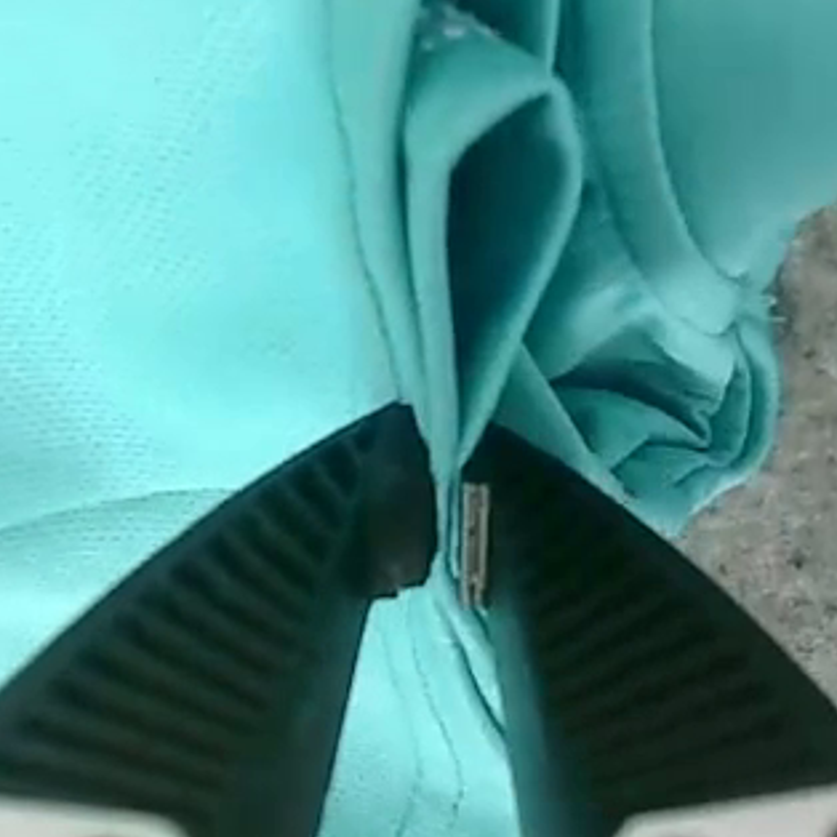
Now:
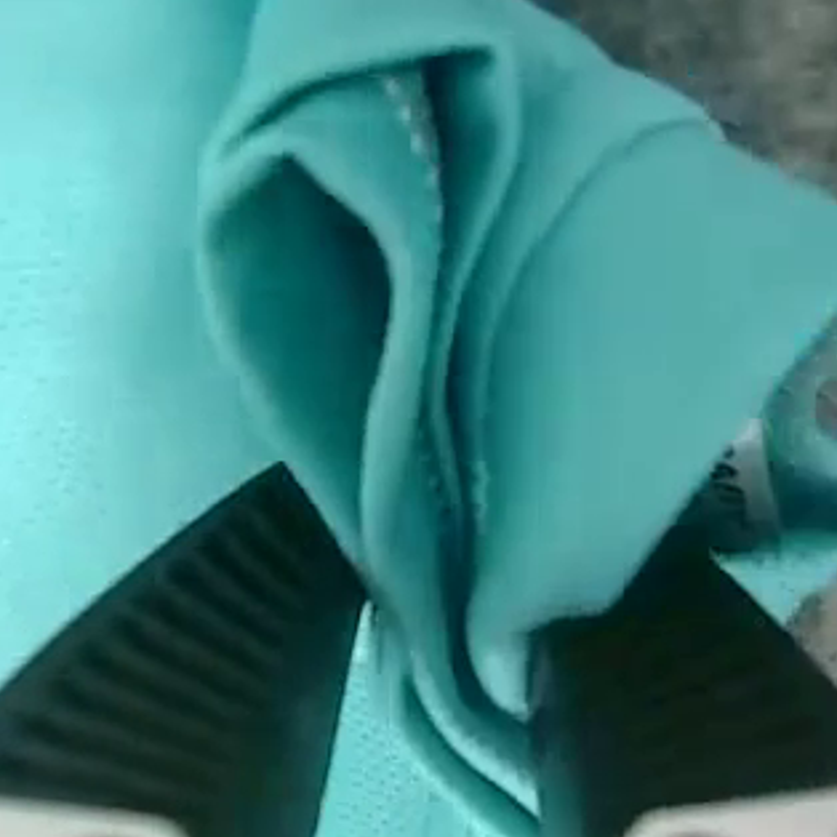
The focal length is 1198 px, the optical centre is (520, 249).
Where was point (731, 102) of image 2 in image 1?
out of view
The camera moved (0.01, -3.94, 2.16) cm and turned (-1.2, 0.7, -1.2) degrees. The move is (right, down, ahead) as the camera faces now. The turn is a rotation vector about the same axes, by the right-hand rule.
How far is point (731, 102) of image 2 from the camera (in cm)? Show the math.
In image 1: out of view, so can't triangulate
Estimated depth ≈ 11.2 cm
